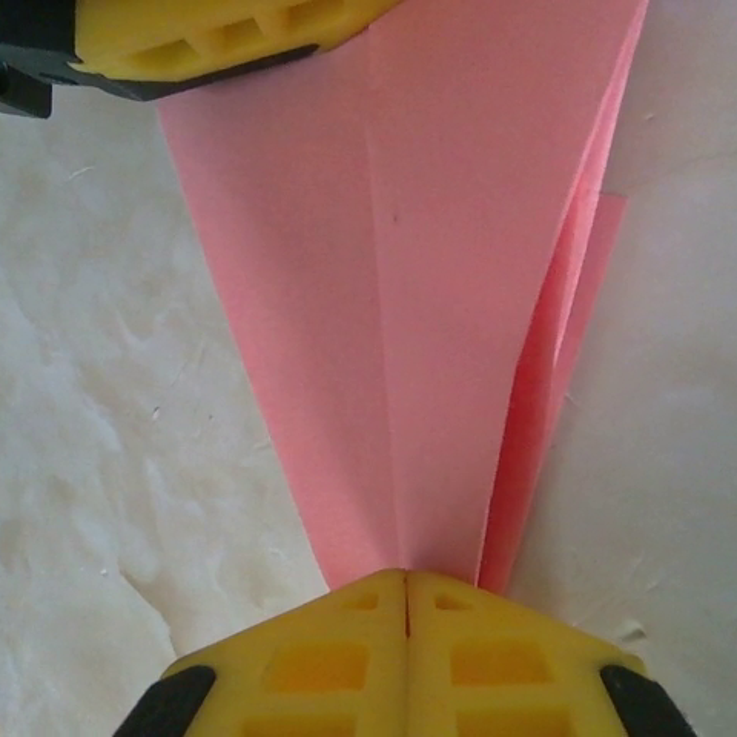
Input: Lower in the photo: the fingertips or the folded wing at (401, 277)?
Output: The fingertips.
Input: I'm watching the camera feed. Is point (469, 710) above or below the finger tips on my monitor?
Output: Below.
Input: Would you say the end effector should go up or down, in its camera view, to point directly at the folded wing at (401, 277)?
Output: Up.
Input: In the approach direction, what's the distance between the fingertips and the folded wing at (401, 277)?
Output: 0.025 metres.
